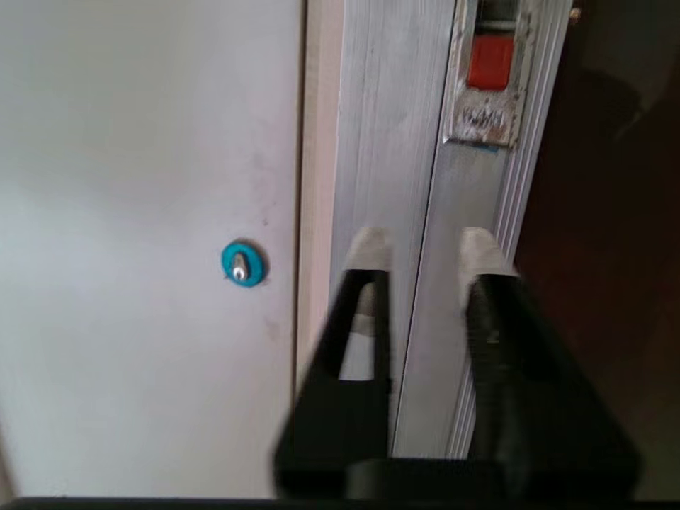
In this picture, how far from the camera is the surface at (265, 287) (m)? 0.477 m, roughly.
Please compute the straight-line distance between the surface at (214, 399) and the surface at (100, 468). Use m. Close to 0.260 m.
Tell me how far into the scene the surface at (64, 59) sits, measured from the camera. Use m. Looks like 0.460 m.
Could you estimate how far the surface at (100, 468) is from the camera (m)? About 0.670 m from the camera.
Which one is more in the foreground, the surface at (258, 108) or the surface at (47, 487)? The surface at (258, 108) is closer to the camera.
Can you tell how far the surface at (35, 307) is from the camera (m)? The depth is 0.598 m.
